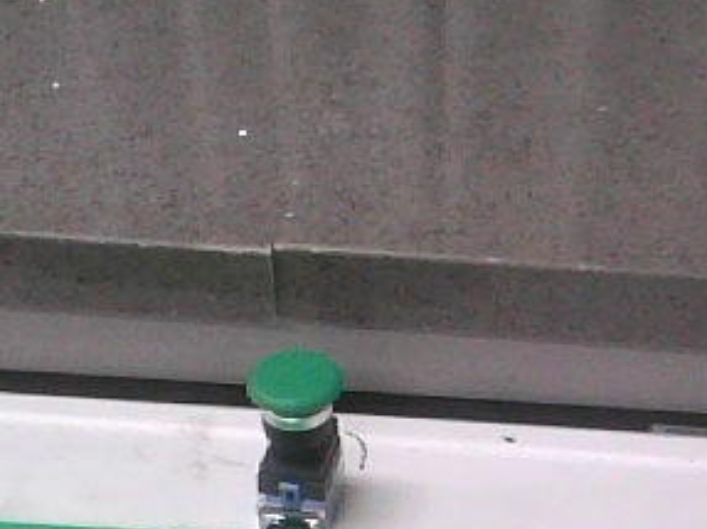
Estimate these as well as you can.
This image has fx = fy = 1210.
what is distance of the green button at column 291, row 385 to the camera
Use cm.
It's roughly 48.3 centimeters from the lens.
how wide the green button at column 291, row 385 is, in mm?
The green button at column 291, row 385: about 37 millimeters.
